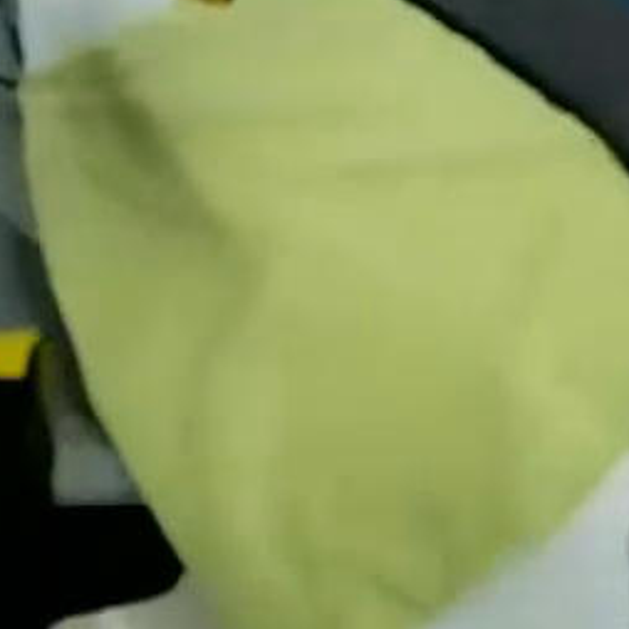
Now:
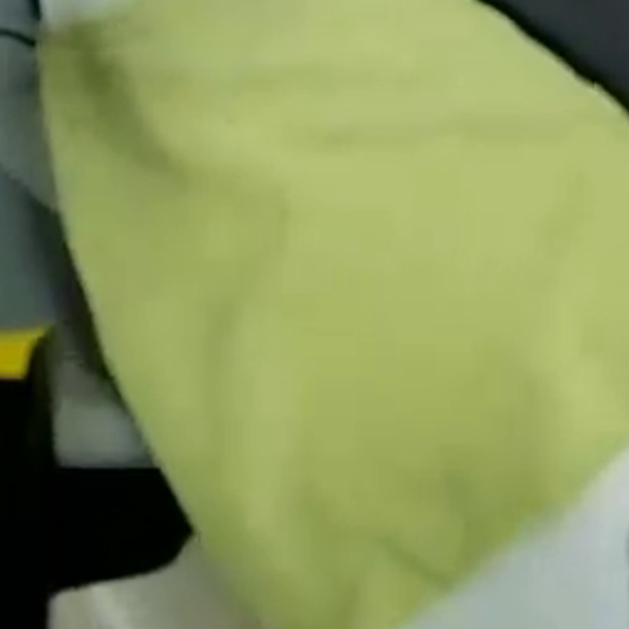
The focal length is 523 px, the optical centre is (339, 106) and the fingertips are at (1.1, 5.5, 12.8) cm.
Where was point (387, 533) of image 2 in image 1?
[371, 568]
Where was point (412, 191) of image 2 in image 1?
[386, 228]
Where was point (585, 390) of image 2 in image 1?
[561, 420]
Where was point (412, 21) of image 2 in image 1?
[384, 54]
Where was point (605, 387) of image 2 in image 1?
[581, 416]
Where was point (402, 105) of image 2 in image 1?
[374, 141]
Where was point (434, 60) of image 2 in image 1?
[407, 93]
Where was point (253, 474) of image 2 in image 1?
[237, 504]
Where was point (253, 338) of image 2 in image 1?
[234, 372]
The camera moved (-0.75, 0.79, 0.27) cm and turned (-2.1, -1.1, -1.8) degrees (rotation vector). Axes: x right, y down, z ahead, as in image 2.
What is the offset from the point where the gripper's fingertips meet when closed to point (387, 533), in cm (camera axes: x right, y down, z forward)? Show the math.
Same point in image 1: (371, 568)
Lens distortion: too large to triangulate
Estimated depth ≈ 11.7 cm
Right of the camera ≈ 1.4 cm
Down from the camera ≈ 12.8 cm
From the fingertips = (right, down, depth) − fingertips = (1.4, 12.8, 11.7) − (1.1, 5.5, 12.8) = (0.3, 7.3, -1.1) cm
Between the fingers? no
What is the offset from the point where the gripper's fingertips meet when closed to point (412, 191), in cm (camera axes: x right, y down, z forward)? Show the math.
Same point in image 1: (386, 228)
Lens distortion: small
With the camera's turn undone = (386, 228) rotated by (2.1, 1.1, 1.8) degrees = (392, 210)
Disparity in x = 392 − 412 = -20 px
Pixels from centre = 392 − 339 = 53 px
Depth = (focal length × move right − pixels from centre × move ahead) ÷ disparity = (523 × (-0.75) − 53 × 0.27) ÷ (-20) = (-392.25 − 14.31) ÷ (-20) = -406.56 ÷ (-20) = 20.3 cm
Right of the camera = (x − centre x) × depth ÷ focal length = (412 − 339) × 20.3 ÷ 523 = 2.8 cm
Down from the camera = (y − centre y) × depth ÷ focal length = (191 − 106) × 20.3 ÷ 523 = 3.3 cm
From the fingertips = (right, down, depth) − fingertips = (2.8, 3.3, 20.3) − (1.1, 5.5, 12.8) = (1.7, -2.2, 7.5) cm
Between the fingers? no
